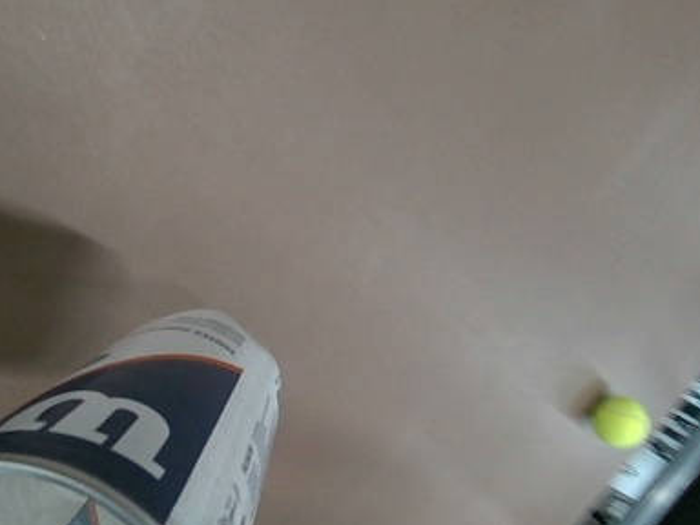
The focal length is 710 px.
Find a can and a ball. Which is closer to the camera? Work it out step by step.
Can: at (108, 494), depth: about 12.4 cm
Ball: at (622, 423), depth: about 89.4 cm
Comparison: 12.4 < 89.4
Closer to the camera: can
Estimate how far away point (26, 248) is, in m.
0.312
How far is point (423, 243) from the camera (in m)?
0.494
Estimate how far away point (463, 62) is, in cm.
41.9
